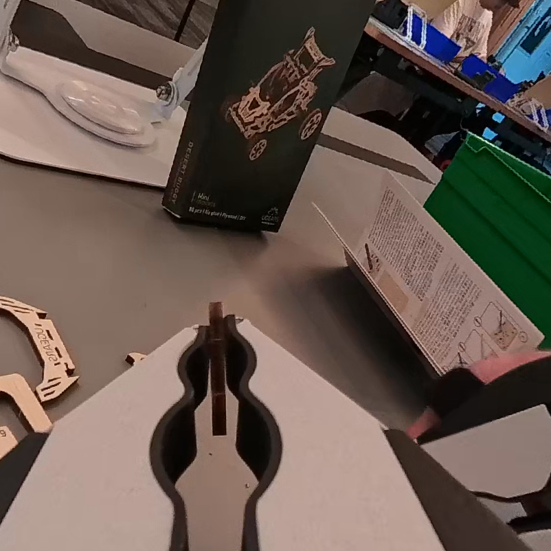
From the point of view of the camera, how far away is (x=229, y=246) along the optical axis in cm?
38.7

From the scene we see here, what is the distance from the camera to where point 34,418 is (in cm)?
18.3

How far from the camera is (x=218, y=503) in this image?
205 millimetres

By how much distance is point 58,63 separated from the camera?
1.536ft

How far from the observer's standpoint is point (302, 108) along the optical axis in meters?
0.389

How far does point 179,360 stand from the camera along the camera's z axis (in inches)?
4.37
